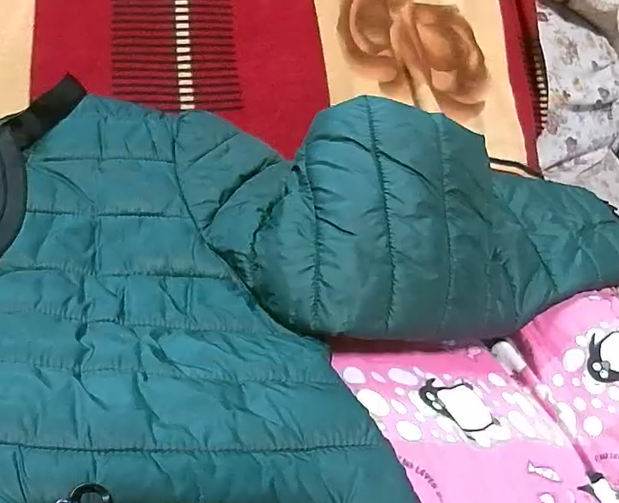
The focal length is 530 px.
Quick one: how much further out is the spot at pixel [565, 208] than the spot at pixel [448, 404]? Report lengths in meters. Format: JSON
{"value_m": 0.148}
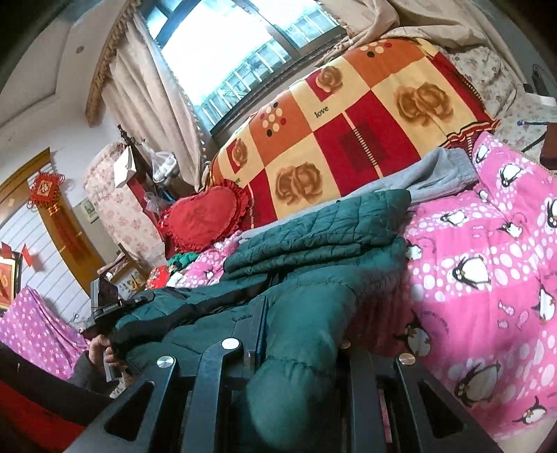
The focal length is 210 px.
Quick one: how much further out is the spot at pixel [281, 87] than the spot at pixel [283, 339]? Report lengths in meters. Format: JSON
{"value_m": 0.835}
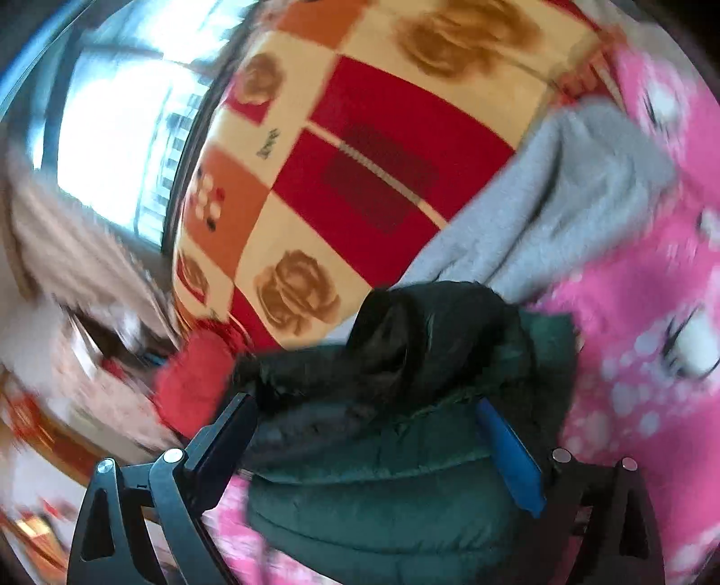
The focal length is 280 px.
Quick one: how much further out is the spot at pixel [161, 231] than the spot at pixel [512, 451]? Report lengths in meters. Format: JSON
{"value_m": 1.043}
